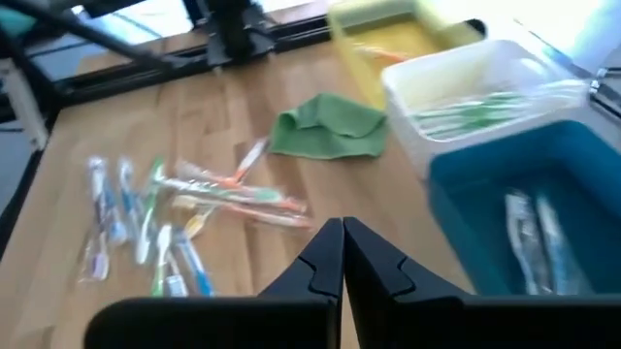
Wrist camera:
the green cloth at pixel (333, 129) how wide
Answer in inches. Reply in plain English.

Looks like 6 inches.

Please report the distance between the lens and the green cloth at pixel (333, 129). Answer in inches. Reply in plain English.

That's 18 inches.

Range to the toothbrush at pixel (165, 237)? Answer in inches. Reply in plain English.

Roughly 15 inches from the viewpoint.

